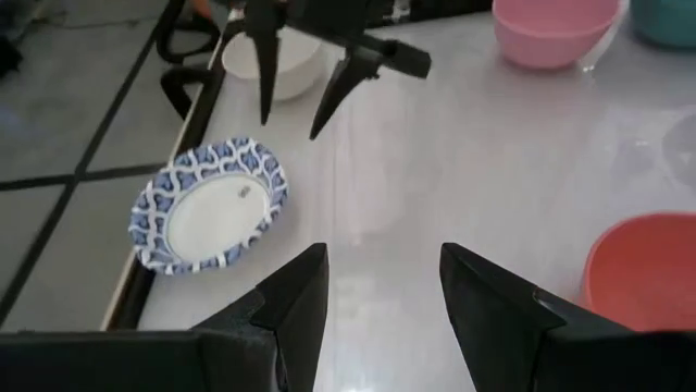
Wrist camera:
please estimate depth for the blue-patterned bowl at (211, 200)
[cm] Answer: 44.9 cm
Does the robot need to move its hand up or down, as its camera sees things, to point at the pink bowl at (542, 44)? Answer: Up
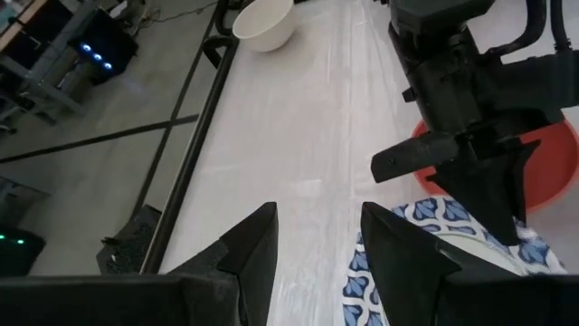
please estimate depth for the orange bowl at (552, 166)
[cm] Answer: 27.4 cm
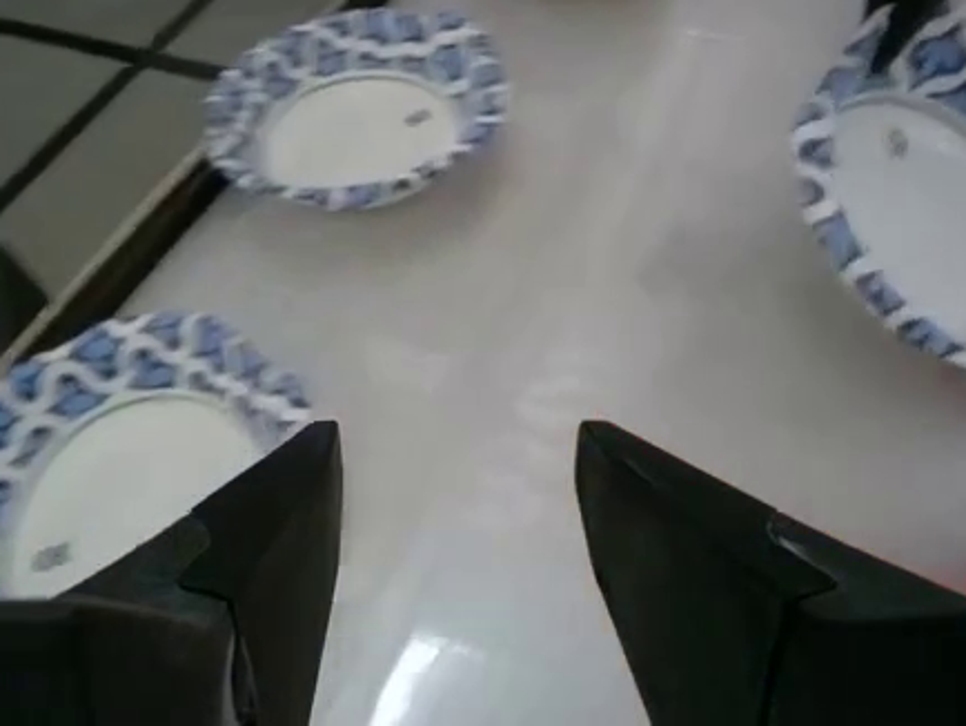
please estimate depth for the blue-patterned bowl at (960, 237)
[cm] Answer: 29.3 cm
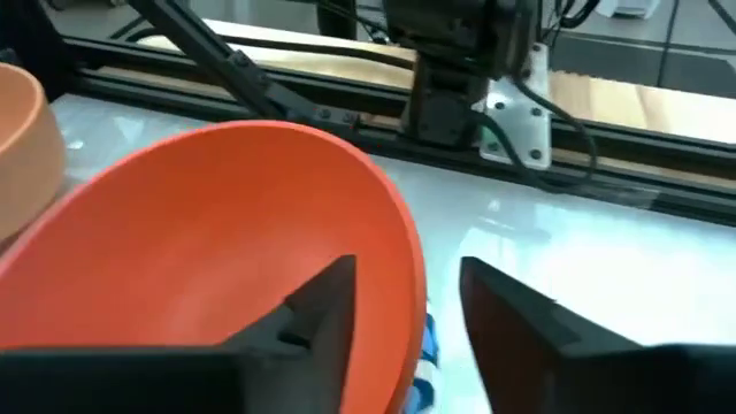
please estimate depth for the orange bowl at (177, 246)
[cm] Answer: 16.6 cm
